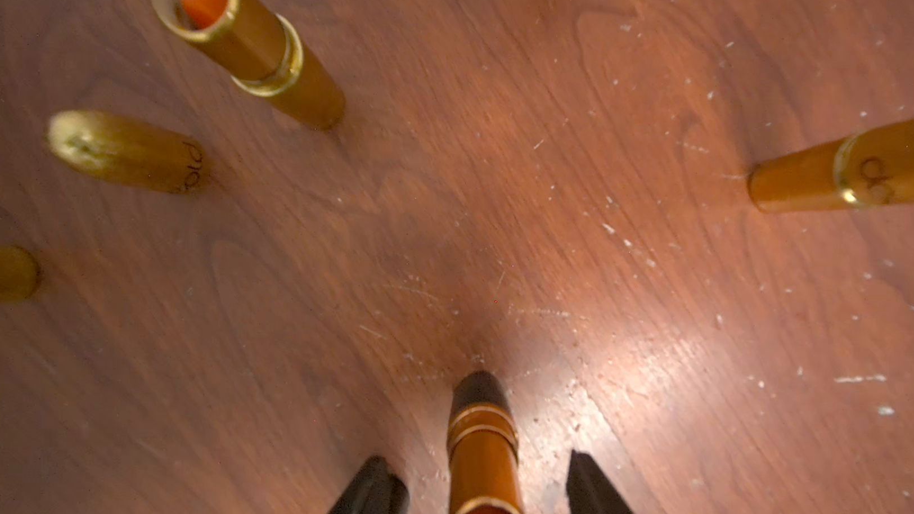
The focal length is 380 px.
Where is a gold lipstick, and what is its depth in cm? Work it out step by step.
Location: (252, 41)
Endpoints: (222, 66), (274, 14)
Apparent size = √((274 − 222)² + (66 − 14)²) = 74 px
Actual size ≈ 1.6 cm
Depth = focal length × actual size ÷ apparent size = 380 × 1.6 ÷ 74 = 8.2 cm
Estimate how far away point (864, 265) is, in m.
0.138
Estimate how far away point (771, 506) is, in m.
0.142
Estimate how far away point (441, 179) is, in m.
0.133
